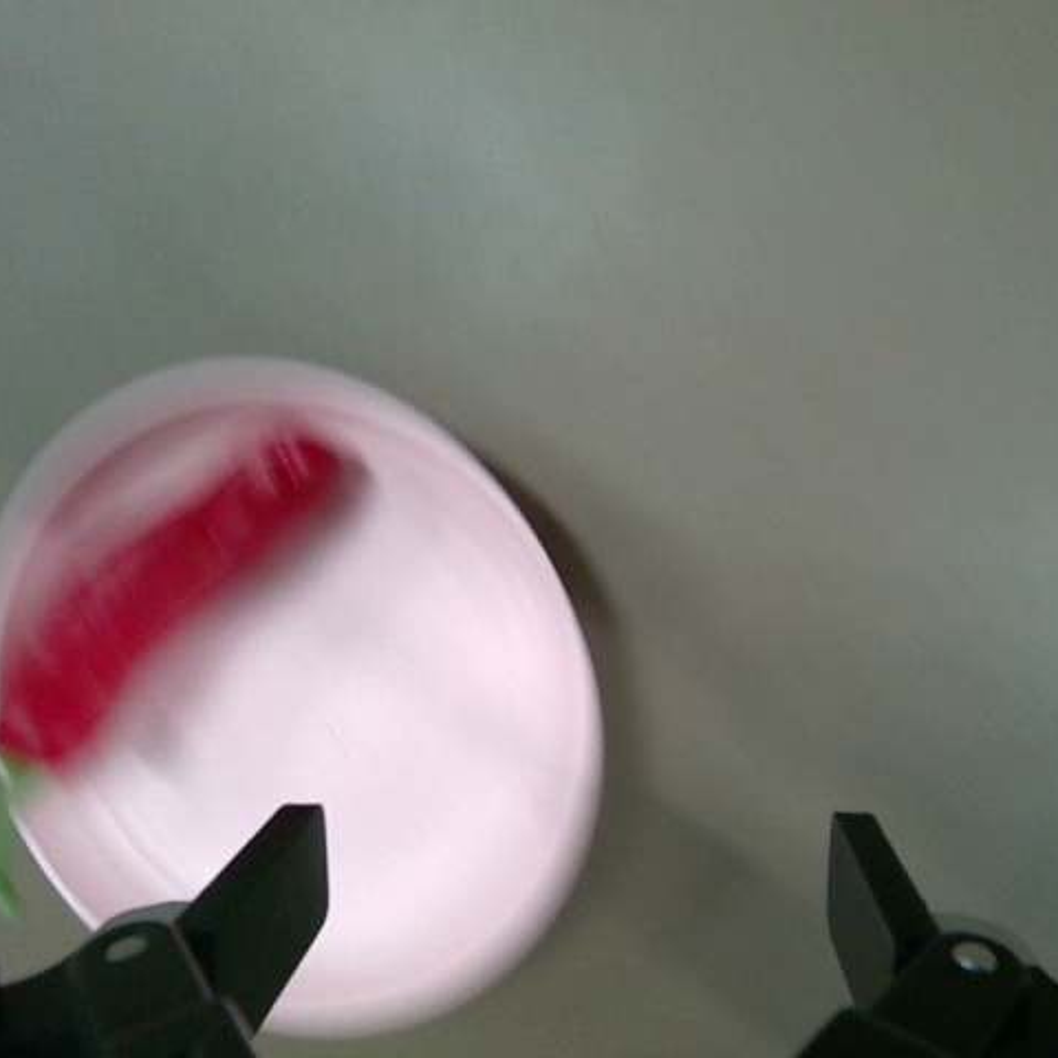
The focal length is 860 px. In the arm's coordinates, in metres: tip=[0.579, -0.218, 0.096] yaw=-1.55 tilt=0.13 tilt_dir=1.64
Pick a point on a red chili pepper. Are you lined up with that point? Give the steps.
Red chili pepper: pixel (153, 591)
Spot straight below the gripper: (640, 709)
Offset right in the image ~ -0.139 m
Offset up in the image ~ 0.041 m
Image right, in the arm's axes = (cos(yaw), sin(yaw)) = (cos(-1.55), sin(-1.55)) = (0.021, -1.000)
Image up, in the arm's axes = (-sin(yaw), cos(yaw)) = (1.000, 0.021)
Move = offset right * image right + offset up * image up = -0.139 * (0.021, -1.000) + 0.041 * (1.000, 0.021) = (0.038, 0.140) m
New position = tip + move = (0.579, -0.218) + (0.038, 0.140) = (0.617, -0.078) m
Length of the move = sqrt(0.038**2 + 0.140**2) = 0.145 m
Lined up (within 0.02 m)? 0.145 >= 0.02, so no
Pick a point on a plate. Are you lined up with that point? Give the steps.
Plate: pixel (395, 730)
Spot straight below the gripper: (640, 709)
Offset right in the image ~ -0.076 m
Offset up in the image ~ -0.006 m
Image right, in the arm's axes = (cos(yaw), sin(yaw)) = (cos(-1.55), sin(-1.55)) = (0.021, -1.000)
Image up, in the arm's axes = (-sin(yaw), cos(yaw)) = (1.000, 0.021)
Move = offset right * image right + offset up * image up = -0.076 * (0.021, -1.000) + (-0.006) * (1.000, 0.021) = (-0.008, 0.076) m
New position = tip + move = (0.579, -0.218) + (-0.008, 0.076) = (0.571, -0.142) m
Length of the move = sqrt((-0.008)**2 + 0.076**2) = 0.076 m
Lined up (within 0.02 m)? 0.076 >= 0.02, so no
